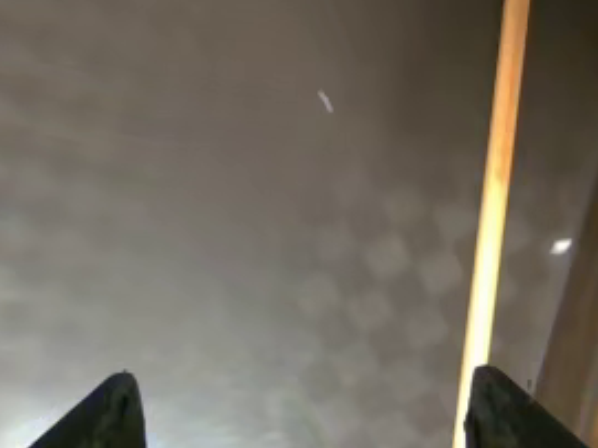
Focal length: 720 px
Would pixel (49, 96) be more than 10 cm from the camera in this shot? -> Yes
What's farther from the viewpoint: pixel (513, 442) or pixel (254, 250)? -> Pixel (254, 250)
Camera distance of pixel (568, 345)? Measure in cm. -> 22.9 cm
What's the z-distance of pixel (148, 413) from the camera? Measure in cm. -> 23.0 cm
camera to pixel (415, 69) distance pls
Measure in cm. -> 22.5 cm
